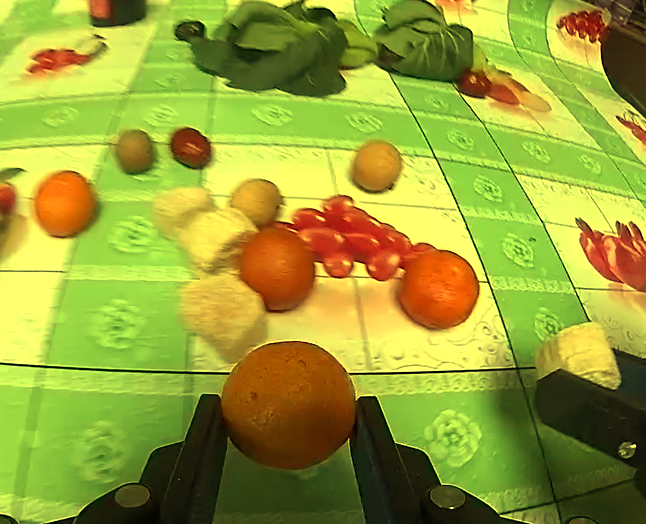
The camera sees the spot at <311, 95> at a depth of 30.8 cm.
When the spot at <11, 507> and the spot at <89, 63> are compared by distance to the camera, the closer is the spot at <11, 507>.
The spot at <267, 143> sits 26.1 cm from the camera.
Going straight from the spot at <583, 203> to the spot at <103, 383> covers 30.9 cm.
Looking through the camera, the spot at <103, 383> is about 15.2 cm away.
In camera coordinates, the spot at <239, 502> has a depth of 13.3 cm.
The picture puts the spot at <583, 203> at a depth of 28.9 cm.
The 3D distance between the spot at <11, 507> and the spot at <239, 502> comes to 7.9 cm.
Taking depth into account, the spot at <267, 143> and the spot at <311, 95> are 7.1 cm apart.
